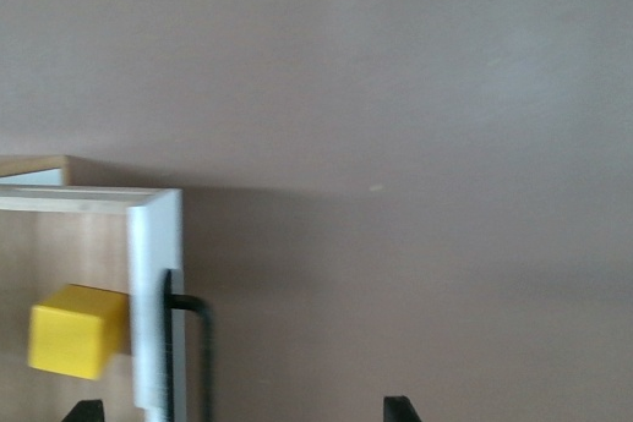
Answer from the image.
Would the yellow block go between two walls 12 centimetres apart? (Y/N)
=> Y.
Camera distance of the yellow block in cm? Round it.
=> Approximately 34 centimetres.
